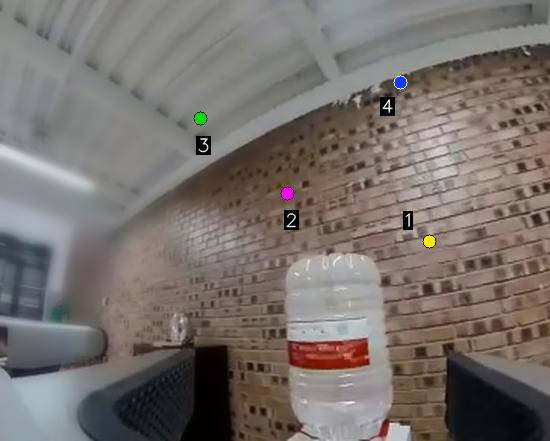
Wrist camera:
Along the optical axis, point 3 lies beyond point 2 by 0.68 metres.
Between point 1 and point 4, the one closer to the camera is point 1.
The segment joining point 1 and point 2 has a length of 0.80 metres.
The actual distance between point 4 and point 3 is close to 1.64 metres.
